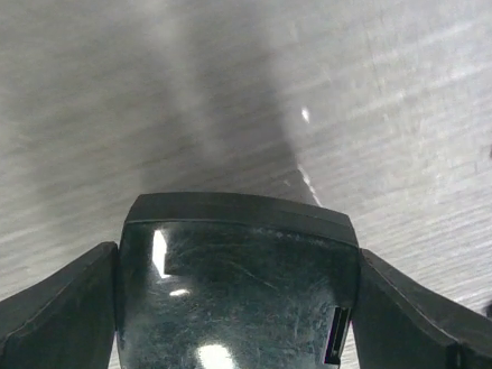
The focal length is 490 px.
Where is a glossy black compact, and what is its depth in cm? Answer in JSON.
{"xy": [234, 313], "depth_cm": 13.1}
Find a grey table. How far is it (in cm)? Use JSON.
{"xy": [55, 61], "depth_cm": 14.9}
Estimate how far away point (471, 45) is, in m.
0.150
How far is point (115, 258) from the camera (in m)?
0.140
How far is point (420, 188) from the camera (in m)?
0.169
